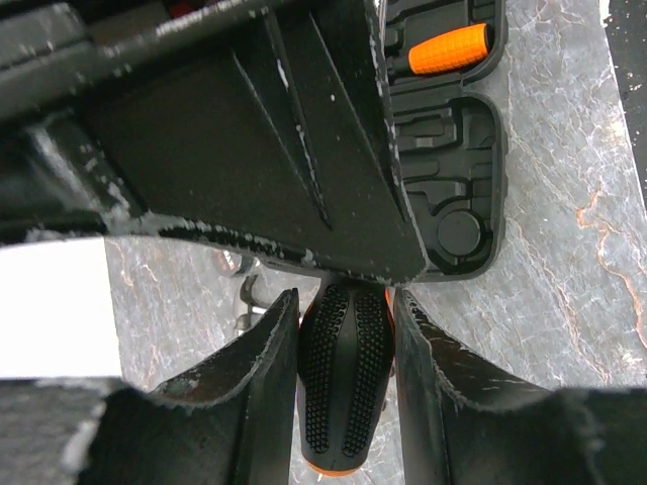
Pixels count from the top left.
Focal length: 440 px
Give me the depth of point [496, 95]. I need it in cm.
33.5
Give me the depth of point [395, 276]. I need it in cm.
11.7
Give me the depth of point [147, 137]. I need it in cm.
8.1
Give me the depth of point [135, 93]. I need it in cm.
8.0
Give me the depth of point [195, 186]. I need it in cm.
8.7
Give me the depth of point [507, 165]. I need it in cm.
33.2
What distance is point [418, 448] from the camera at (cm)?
9.5
